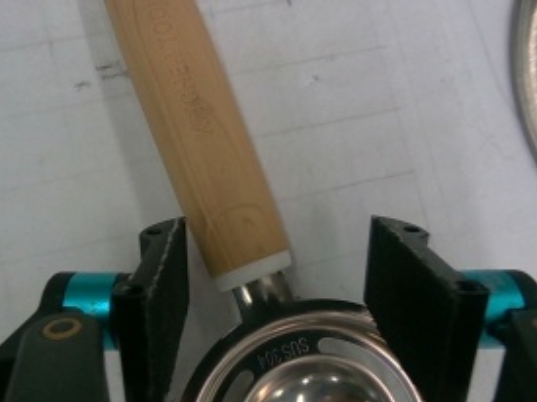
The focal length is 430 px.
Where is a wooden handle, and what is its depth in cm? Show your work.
Pixel: (202, 125)
Edge pixels: (159, 148), (241, 117)
Size in pixels = √((241 − 159)² + (148 − 117)²) = 88 px
True size ≈ 2.2 cm
Depth = focal length × true size ÷ size in pixels = 430 × 2.2 ÷ 88 = 10.8 cm
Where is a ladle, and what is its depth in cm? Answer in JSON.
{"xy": [280, 322], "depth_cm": 10.3}
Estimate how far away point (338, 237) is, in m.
0.12
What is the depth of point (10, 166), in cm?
11.4
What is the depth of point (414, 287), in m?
0.08
